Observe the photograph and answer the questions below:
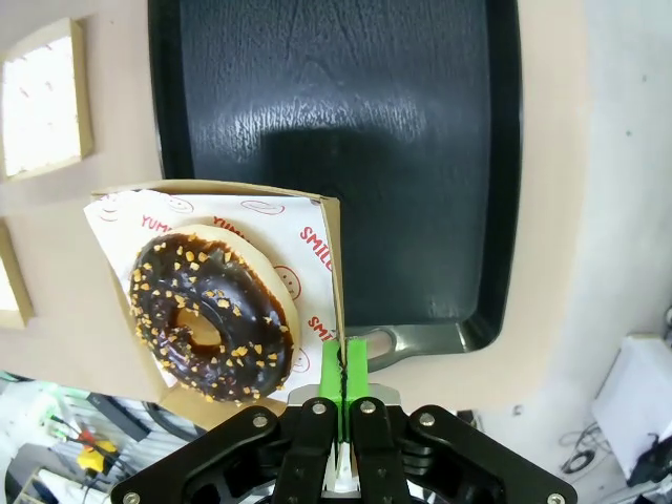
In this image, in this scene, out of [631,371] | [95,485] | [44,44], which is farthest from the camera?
[631,371]

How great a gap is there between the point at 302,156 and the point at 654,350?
1.790 meters

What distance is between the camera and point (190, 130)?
293mm

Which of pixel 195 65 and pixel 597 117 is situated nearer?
pixel 195 65

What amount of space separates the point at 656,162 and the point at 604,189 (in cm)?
29.2

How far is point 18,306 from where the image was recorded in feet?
1.193

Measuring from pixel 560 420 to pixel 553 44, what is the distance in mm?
1912

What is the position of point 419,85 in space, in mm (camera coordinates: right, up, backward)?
(64, 136, -270)

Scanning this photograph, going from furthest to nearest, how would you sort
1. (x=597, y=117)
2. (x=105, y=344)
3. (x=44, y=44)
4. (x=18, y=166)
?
(x=597, y=117) > (x=105, y=344) > (x=18, y=166) > (x=44, y=44)

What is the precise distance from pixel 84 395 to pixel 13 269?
0.422 meters

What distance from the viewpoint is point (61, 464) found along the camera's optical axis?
32.23 inches

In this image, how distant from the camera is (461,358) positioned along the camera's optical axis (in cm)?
37.6

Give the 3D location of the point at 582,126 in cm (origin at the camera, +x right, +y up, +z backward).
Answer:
(21.7, 11.9, -27.4)

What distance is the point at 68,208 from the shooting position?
332mm

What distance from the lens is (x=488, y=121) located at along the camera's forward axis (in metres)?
0.277

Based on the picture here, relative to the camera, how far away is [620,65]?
90.7 centimetres

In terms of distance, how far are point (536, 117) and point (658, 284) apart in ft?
5.231

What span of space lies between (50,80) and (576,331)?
1.749 metres

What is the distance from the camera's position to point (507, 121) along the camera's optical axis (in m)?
0.263

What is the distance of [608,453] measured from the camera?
1717 millimetres

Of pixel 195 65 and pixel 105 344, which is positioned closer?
pixel 195 65

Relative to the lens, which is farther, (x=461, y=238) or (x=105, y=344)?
(x=105, y=344)

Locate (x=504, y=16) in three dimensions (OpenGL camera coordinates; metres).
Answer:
(0.128, 0.187, -0.229)
